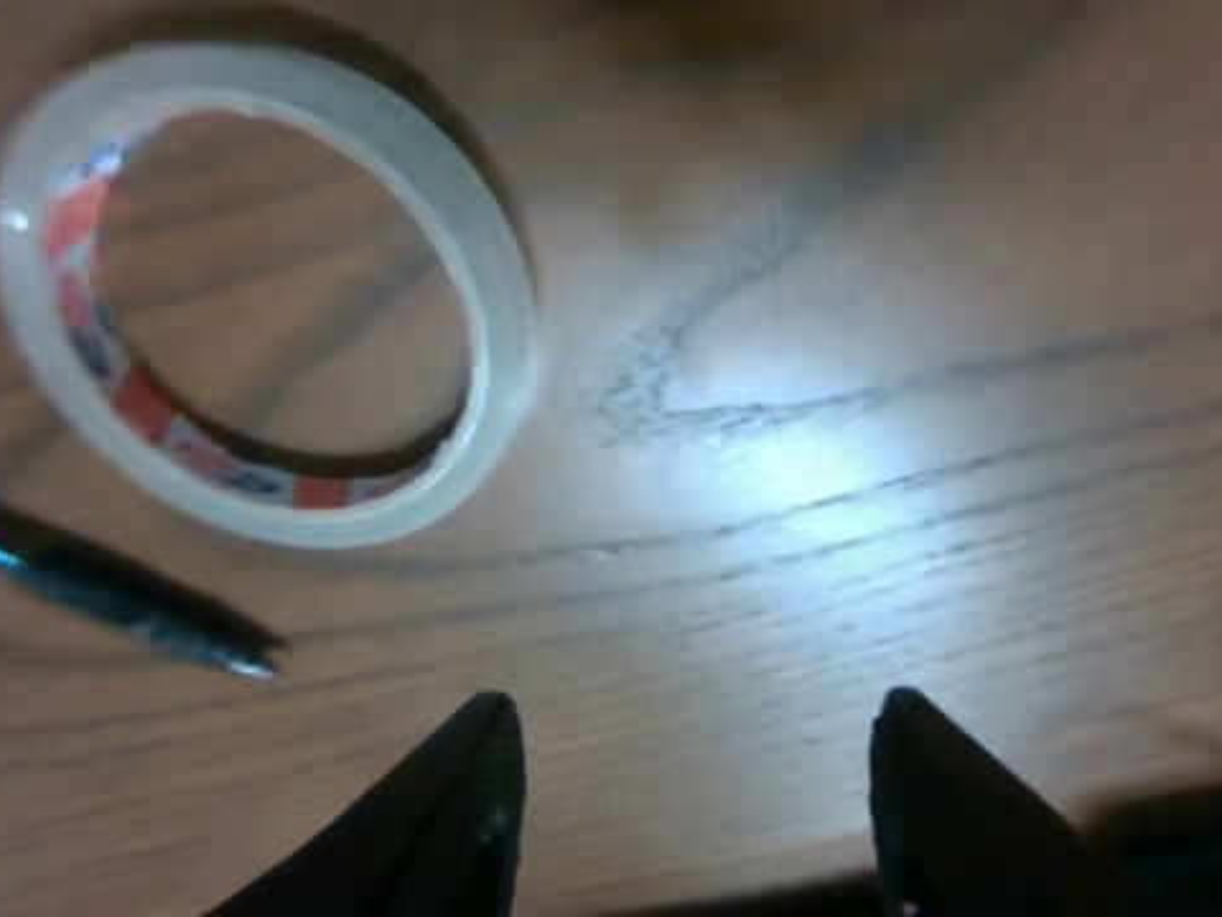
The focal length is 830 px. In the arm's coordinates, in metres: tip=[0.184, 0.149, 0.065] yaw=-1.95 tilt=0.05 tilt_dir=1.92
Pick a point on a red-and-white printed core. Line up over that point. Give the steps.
Red-and-white printed core: at (258, 304)
Spot straight below the gripper: (710, 447)
Error right in the picture ~ -0.088 m
Error up in the picture ~ 0.029 m
Picture right, in the arm's axes = (cos(yaw), sin(yaw)) = (cos(-1.95), sin(-1.95)) = (-0.370, -0.929)
Picture up, in the arm's axes = (-sin(yaw), cos(yaw)) = (0.929, -0.370)
Move = error right * picture right + error up * picture up = -0.088 * (-0.370, -0.929) + 0.029 * (0.929, -0.370) = (0.060, 0.071) m
Goal = tip + move = (0.184, 0.149) + (0.060, 0.071) = (0.244, 0.220) m
Distance to move = sqrt(0.060**2 + 0.071**2) = 0.093 m
Lined up to begin with (within 0.02 m)? 0.093 >= 0.02, so no
